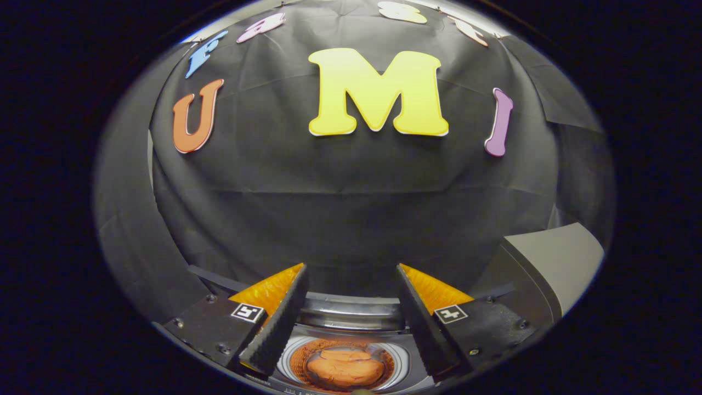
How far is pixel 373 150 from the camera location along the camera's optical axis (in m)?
0.38

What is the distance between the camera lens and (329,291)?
513 mm

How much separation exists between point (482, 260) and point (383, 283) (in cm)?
38.3

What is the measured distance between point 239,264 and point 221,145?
44.8 cm

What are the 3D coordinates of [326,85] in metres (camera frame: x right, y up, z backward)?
(-0.063, 0.292, -0.299)

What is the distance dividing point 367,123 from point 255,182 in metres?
0.32

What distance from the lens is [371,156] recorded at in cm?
38.3

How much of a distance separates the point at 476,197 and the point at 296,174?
1.654 ft

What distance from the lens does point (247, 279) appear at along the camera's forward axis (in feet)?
1.68

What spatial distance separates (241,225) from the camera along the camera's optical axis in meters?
0.46

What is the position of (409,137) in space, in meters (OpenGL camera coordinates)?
(0.120, 0.171, -0.364)

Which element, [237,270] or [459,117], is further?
[237,270]

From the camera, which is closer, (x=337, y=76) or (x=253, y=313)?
(x=253, y=313)

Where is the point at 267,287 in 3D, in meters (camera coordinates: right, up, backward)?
(-0.059, -0.063, -0.099)

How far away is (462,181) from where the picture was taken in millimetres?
427

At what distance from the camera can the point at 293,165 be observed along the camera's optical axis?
389mm

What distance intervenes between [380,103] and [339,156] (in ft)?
0.54

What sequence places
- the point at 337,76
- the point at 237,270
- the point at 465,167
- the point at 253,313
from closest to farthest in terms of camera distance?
the point at 253,313, the point at 337,76, the point at 465,167, the point at 237,270

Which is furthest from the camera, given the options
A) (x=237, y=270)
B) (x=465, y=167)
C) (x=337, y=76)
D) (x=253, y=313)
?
(x=237, y=270)

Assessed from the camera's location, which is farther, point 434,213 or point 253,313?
point 434,213

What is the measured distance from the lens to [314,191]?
1.366 ft

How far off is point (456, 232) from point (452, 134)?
321 mm

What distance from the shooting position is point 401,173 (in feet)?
1.32
